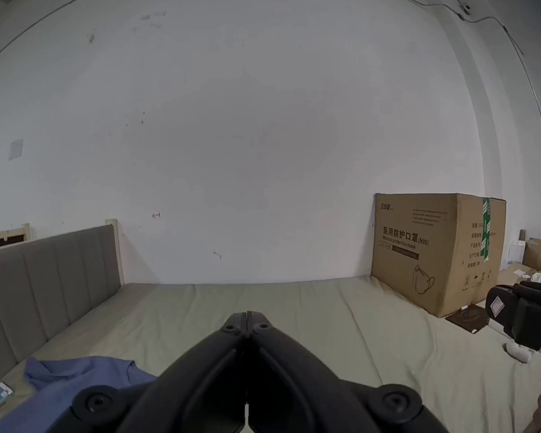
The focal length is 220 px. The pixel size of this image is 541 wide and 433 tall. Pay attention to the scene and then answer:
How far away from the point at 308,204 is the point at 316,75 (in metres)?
0.795

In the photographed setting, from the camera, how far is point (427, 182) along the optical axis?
1.273 meters

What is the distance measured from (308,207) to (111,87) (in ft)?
4.716

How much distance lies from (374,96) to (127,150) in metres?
1.553

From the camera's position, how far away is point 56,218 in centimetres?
95.1

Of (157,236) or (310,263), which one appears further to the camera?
(310,263)

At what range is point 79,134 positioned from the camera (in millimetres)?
946

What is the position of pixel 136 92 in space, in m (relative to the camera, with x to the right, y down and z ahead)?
(-0.774, -0.765, 0.994)

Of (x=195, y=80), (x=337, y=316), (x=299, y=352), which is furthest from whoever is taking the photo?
(x=195, y=80)

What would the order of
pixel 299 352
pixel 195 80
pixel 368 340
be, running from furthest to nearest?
pixel 195 80, pixel 368 340, pixel 299 352

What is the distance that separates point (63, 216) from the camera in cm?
96.1

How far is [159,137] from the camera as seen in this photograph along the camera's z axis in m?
1.037

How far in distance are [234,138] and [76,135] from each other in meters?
1.061

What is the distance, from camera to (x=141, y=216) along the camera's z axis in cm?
104.8

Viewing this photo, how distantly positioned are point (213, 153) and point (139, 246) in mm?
665

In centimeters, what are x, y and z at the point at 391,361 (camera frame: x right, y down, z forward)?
(36.2, 40.7, 47.2)

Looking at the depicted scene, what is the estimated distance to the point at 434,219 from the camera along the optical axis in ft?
2.470

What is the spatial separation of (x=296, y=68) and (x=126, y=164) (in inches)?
44.95

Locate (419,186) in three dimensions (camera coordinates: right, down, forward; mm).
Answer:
(1026, -213, 1266)

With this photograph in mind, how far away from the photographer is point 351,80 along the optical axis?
1.158 metres

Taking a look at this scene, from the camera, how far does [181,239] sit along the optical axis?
3.574 ft

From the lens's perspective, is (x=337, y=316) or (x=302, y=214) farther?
(x=302, y=214)

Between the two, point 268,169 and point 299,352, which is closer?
point 299,352
